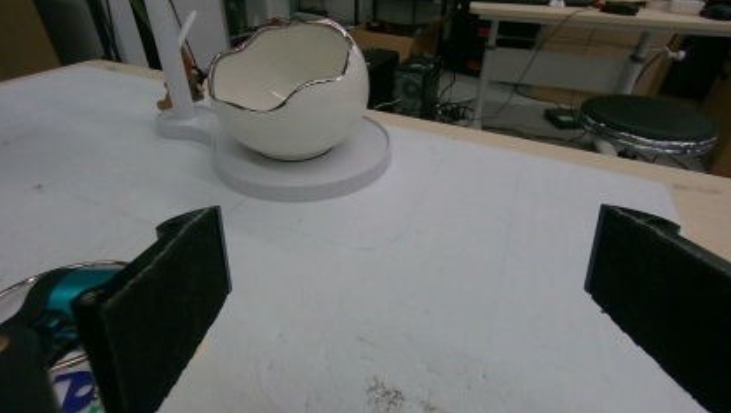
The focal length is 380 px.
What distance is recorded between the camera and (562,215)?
0.976 ft

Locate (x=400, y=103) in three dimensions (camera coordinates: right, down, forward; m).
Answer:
(0.163, -0.480, 1.768)

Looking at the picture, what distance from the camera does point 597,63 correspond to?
5.937 feet

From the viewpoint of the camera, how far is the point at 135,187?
0.318 meters

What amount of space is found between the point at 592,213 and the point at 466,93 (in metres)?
2.182

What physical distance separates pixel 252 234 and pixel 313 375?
4.71 inches

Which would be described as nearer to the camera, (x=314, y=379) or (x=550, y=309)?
(x=314, y=379)

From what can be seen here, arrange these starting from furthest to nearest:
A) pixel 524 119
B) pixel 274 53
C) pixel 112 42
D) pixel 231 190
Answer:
pixel 524 119 → pixel 112 42 → pixel 274 53 → pixel 231 190

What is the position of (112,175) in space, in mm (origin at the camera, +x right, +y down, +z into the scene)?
(-223, -28, 332)

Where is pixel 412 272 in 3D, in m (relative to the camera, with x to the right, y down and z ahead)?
(0.030, 0.043, 0.244)

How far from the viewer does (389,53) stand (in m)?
1.794

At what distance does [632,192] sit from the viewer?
32.6 centimetres

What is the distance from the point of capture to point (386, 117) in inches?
18.62

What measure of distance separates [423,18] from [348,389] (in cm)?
291.7

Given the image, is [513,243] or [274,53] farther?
[274,53]

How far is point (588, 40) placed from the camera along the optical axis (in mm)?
1914

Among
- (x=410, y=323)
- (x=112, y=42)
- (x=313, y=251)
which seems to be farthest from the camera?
(x=112, y=42)

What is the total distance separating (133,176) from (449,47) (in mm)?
2704

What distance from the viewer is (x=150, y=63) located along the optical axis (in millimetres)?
1278

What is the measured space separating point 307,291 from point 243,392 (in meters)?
0.067

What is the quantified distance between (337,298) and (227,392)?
0.075 metres

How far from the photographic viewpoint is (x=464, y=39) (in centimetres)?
258.7

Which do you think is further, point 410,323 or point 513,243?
point 513,243
